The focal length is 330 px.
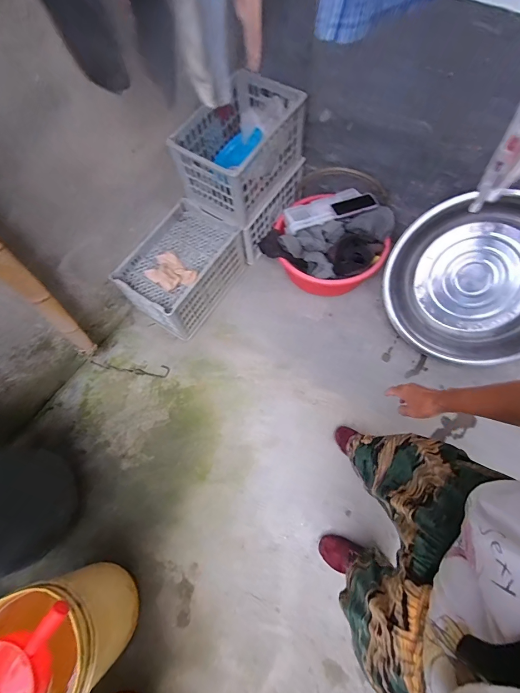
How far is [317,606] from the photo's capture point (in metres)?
1.004

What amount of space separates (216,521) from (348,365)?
2.442 ft

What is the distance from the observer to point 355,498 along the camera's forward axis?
1.109 metres

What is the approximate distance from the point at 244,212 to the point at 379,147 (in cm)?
52.3

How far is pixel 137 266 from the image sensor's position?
1250 mm

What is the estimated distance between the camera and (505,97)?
88.6 centimetres

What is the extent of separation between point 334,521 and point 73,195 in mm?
1315

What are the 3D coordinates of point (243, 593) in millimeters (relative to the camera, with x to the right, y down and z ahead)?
(-52, 779, 1033)

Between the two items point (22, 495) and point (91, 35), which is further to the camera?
point (22, 495)

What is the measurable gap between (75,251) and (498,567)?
1219 mm

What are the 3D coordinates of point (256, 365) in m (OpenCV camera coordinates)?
(-0.012, 0.077, 1.310)

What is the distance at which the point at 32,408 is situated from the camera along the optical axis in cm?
113.0

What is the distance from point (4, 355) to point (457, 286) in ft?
5.121

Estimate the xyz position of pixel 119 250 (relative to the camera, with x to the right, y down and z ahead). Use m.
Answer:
(-0.521, -0.358, 1.216)

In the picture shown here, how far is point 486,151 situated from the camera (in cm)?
102.0

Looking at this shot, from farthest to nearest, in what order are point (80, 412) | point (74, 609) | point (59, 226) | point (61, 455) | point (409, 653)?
1. point (80, 412)
2. point (61, 455)
3. point (59, 226)
4. point (74, 609)
5. point (409, 653)

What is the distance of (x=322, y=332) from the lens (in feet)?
4.416

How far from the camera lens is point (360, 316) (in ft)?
4.458

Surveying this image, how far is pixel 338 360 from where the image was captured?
51.51 inches

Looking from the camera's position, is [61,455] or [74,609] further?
[61,455]

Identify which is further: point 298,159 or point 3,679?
point 298,159

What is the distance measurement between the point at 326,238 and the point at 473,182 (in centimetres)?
50.3

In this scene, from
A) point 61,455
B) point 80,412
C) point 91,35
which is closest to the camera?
point 91,35
